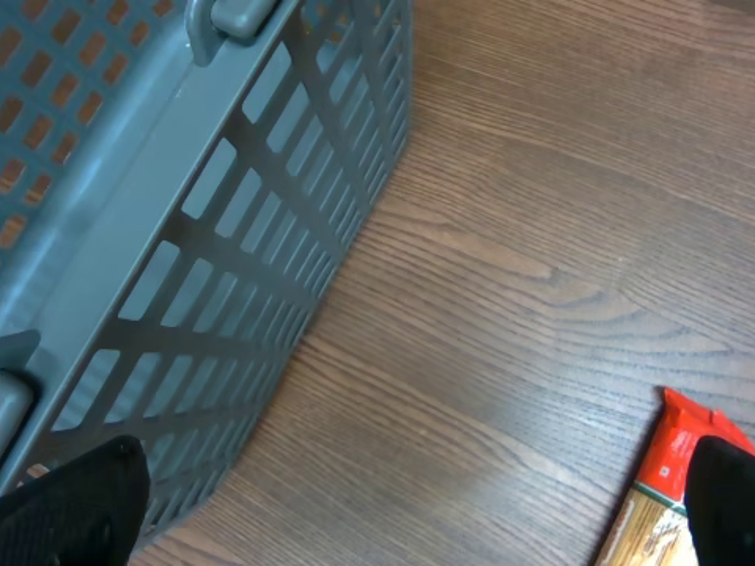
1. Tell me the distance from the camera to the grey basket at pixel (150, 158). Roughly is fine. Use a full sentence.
The picture puts the grey basket at a depth of 5 in.
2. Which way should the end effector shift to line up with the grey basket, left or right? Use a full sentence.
To reach the grey basket, the hand has to go left.
